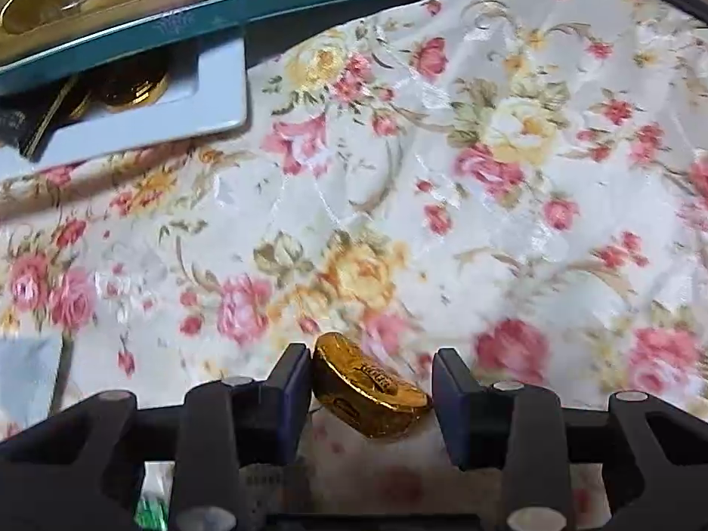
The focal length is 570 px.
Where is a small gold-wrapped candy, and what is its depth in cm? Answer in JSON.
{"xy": [354, 390], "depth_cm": 13.2}
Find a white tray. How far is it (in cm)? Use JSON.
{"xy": [203, 100], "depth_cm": 21.6}
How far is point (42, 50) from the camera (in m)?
0.19
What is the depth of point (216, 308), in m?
0.19
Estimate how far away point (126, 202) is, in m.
0.22
